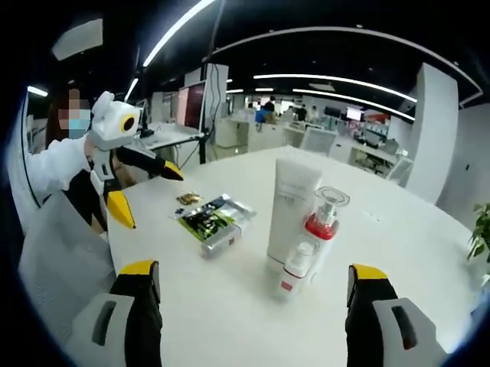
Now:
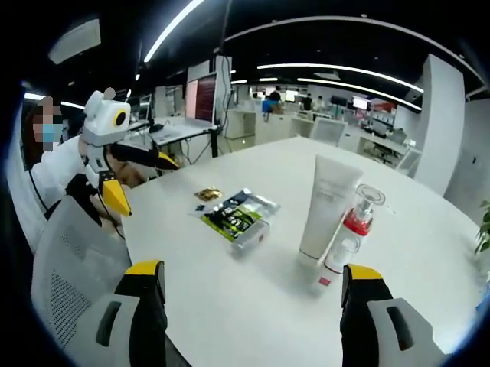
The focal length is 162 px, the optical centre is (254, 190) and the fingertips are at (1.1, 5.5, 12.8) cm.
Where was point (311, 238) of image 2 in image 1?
[276, 241]
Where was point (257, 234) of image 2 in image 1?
[227, 237]
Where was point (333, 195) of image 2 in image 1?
[294, 197]
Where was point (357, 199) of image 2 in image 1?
[317, 201]
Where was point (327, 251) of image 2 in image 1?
[288, 254]
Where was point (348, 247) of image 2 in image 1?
[305, 250]
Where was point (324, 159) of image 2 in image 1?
[284, 161]
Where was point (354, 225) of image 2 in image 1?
[317, 229]
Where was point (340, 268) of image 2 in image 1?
[299, 272]
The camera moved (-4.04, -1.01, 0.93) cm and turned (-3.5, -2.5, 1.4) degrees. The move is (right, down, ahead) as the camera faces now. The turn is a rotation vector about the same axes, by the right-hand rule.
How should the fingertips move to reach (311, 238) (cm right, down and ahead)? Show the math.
In image 1: (276, 241)
Lens distortion: too large to triangulate
Depth by eye ~ 22.2 cm
Right of the camera ~ 8.5 cm
Down from the camera ~ 7.0 cm
From the fingertips = (right, down, depth) - fingertips = (8.5, 7.0, 22.2) - (1.1, 5.5, 12.8) = (7.4, 1.5, 9.4) cm
Would the fingertips close on that exact spot? no
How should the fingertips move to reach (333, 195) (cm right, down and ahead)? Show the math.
In image 1: (294, 197)
Lens distortion: too large to triangulate
Depth by eye ~ 18.1 cm
Right of the camera ~ 9.6 cm
Down from the camera ~ 0.5 cm
From the fingertips = (right, down, depth) - fingertips = (9.6, 0.5, 18.1) - (1.1, 5.5, 12.8) = (8.5, -5.0, 5.3) cm
Would the fingertips close on that exact spot? no
